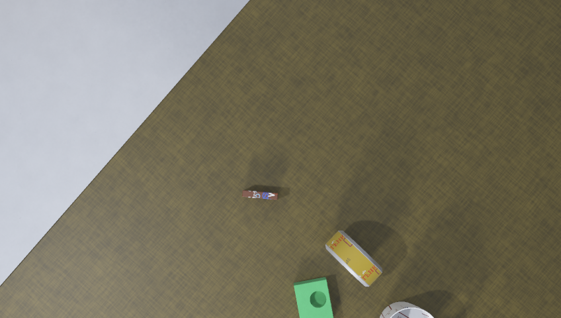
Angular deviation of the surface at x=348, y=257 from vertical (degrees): 72
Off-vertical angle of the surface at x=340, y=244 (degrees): 41
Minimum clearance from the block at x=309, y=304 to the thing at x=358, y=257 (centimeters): 3.2
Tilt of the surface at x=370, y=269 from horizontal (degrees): 30
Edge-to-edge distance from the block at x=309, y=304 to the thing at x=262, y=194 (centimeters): 12.7
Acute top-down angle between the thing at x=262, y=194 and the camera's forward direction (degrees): 85
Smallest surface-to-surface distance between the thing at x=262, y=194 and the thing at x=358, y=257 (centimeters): 9.4
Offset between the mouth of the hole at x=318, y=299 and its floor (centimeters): 1.3
